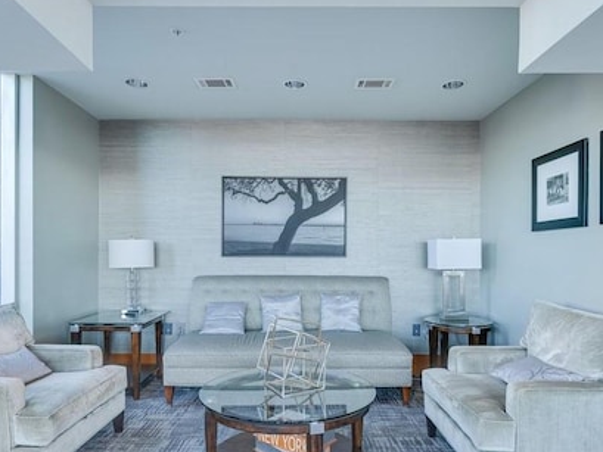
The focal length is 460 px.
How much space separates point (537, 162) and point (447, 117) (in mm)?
1315

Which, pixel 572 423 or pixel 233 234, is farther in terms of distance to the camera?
pixel 233 234

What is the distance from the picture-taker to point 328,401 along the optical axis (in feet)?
8.28

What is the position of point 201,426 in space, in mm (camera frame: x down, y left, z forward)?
(1465, 731, 3286)

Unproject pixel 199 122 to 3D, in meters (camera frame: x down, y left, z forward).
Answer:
(-1.08, 1.08, 5.00)

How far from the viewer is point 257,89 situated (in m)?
4.02

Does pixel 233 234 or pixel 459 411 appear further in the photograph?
pixel 233 234

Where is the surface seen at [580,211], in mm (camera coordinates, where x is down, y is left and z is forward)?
(-92, -1872, 3155)

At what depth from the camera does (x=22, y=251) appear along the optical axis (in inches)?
144

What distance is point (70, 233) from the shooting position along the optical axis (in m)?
4.27

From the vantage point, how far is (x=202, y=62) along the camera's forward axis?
11.4ft

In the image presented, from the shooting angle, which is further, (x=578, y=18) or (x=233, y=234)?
(x=233, y=234)

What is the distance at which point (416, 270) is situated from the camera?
4.91 meters

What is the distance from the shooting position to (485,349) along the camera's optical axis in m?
3.06

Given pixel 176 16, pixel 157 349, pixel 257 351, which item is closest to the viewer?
pixel 176 16

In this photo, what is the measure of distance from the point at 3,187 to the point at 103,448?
2167 millimetres

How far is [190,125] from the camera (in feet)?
16.4

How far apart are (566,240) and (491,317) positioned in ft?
4.86

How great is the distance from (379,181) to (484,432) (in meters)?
3.17

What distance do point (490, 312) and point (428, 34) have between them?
2.82 meters

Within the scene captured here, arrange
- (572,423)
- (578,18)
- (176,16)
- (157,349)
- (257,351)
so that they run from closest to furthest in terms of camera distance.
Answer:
(578,18), (572,423), (176,16), (257,351), (157,349)

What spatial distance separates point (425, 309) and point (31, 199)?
3.81 metres

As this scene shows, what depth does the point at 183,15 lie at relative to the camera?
9.13 ft
